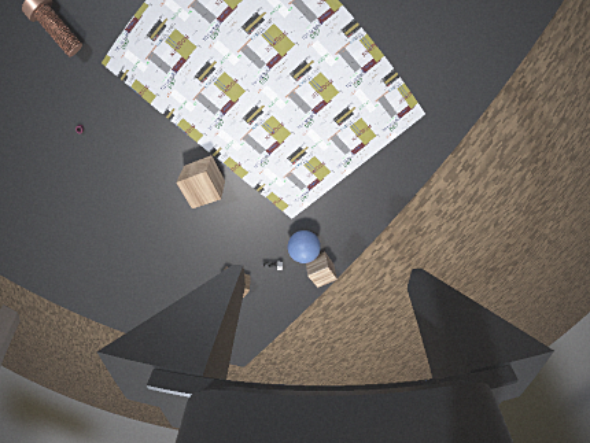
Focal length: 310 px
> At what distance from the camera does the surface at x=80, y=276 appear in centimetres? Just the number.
45.1
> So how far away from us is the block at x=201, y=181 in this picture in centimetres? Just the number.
31.4
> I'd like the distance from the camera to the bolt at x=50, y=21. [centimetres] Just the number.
19.5
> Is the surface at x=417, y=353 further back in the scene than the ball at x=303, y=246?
Yes
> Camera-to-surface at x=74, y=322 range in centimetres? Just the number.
167.1
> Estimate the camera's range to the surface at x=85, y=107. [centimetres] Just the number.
28.1
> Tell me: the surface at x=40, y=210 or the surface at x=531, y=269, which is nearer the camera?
surface at x=40, y=210
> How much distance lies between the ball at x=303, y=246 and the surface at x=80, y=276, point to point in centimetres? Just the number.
40.0
